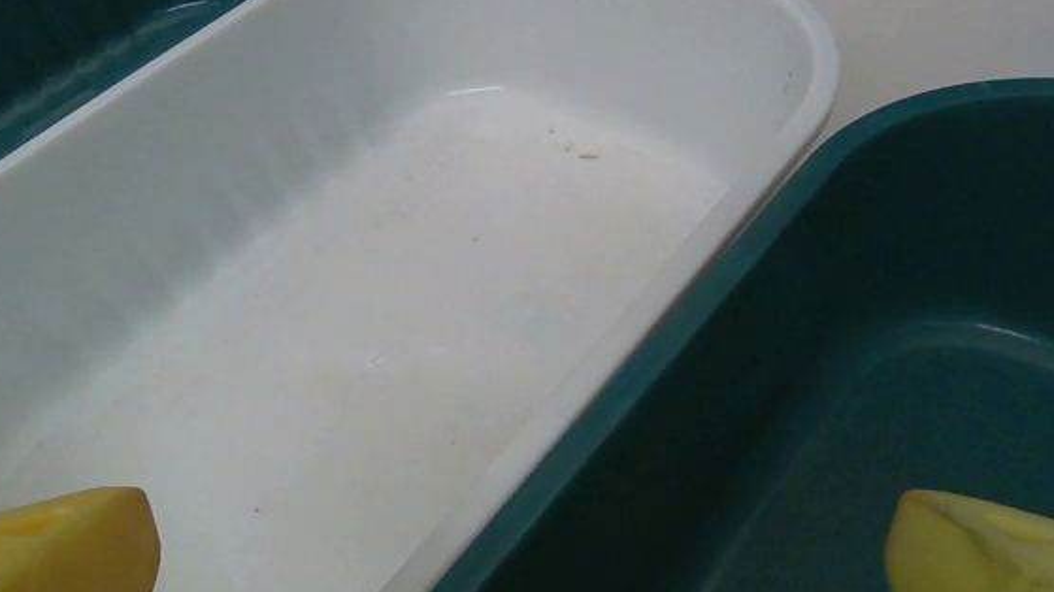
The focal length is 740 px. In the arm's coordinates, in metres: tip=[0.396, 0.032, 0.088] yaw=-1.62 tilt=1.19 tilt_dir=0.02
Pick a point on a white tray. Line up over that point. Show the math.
White tray: pixel (385, 285)
Where the gripper would land: (539, 572)
Gap right in the picture: about -0.052 m
Gap up in the picture: about 0.104 m
Picture right, in the arm's axes = (cos(yaw), sin(yaw)) = (cos(-1.62), sin(-1.62)) = (-0.049, -0.999)
Picture up, in the arm's axes = (-sin(yaw), cos(yaw)) = (0.999, -0.049)
Move = gap right * picture right + gap up * picture up = -0.052 * (-0.049, -0.999) + 0.104 * (0.999, -0.049) = (0.106, 0.047) m
Goal = tip + move = (0.396, 0.032) + (0.106, 0.047) = (0.502, 0.079) m
Length of the move = sqrt(0.106^2 + 0.047^2) = 0.116 m
Lined up to begin with (within 0.02 m)? 0.116 >= 0.02, so no
